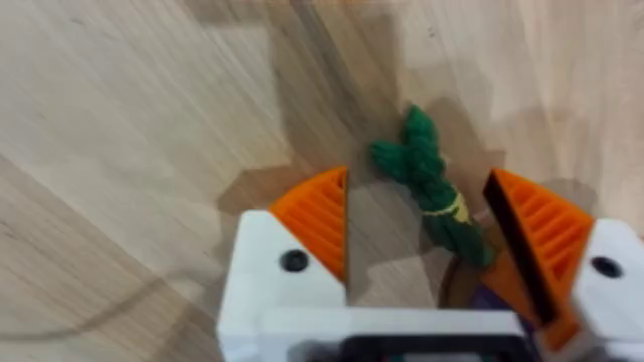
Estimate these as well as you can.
The vegetable at pixel (427, 182) — depth? Give it in inches. -> roughly 6.8 in
How far back from the lens is point (119, 180)? Give it in inches. -> roughly 5.9 in
Quick one: depth of point (215, 129)? Give it in inches. -> roughly 6.1 in
So how far away from us is point (386, 251) in this picture? Give it in inches. -> roughly 8.2 in
